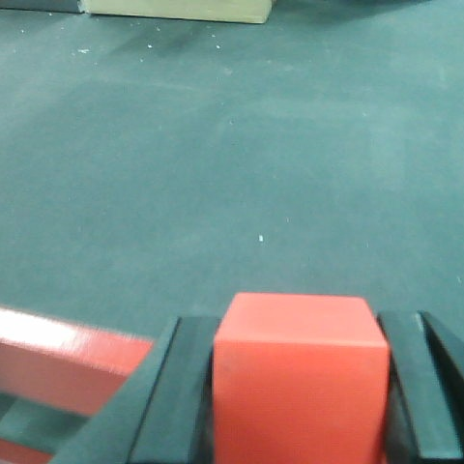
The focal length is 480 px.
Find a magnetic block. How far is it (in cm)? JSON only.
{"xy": [303, 360], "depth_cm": 9.5}
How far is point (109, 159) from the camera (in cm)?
67.0
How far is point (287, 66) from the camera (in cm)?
92.7
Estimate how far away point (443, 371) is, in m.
0.096
